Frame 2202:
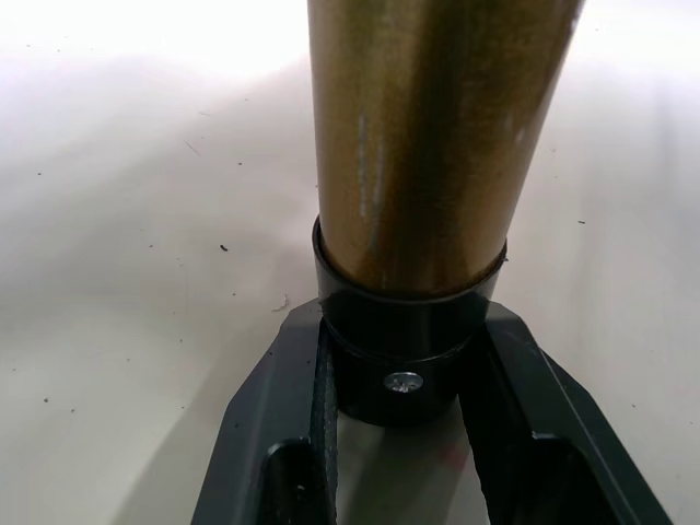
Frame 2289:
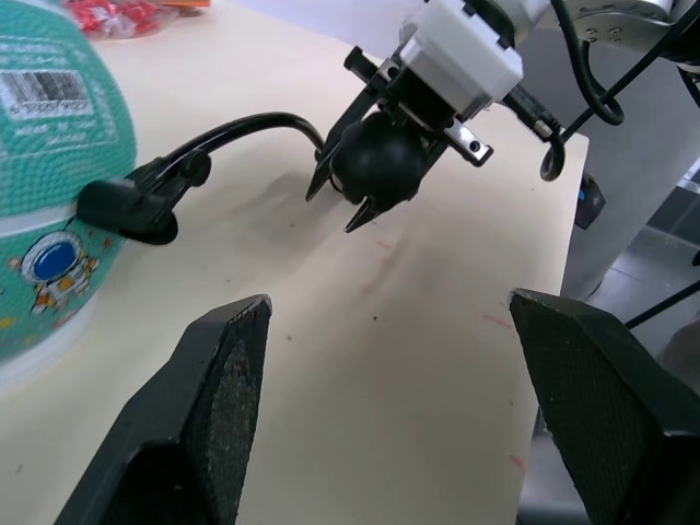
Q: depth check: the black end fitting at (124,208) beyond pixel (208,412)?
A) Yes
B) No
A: A
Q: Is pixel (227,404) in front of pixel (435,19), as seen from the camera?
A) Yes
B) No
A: A
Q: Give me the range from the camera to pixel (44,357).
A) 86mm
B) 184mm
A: B
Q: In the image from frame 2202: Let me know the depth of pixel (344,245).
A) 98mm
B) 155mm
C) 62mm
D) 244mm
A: C
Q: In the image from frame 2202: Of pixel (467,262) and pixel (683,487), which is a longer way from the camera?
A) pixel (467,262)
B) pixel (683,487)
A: B
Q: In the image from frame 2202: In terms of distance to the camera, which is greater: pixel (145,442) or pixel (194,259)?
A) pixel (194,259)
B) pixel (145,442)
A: A
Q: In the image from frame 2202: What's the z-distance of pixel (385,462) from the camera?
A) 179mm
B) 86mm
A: B
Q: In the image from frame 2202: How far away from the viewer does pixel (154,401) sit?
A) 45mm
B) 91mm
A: B
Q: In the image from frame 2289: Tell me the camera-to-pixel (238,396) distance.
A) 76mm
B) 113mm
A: A
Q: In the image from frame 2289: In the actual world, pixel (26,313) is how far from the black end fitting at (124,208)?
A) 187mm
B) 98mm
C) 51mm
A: C
